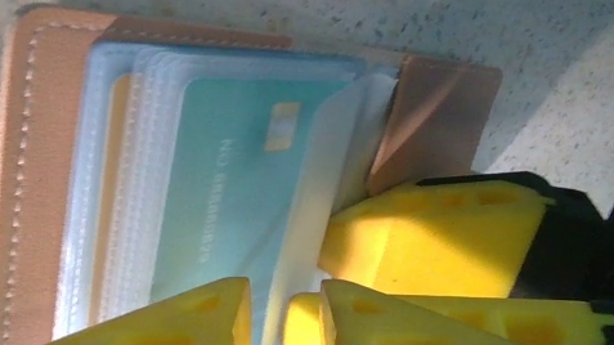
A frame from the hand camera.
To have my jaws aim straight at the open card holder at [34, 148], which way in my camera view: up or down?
up
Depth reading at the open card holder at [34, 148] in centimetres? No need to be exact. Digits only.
9
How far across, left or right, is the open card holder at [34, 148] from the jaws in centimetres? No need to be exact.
left: 4
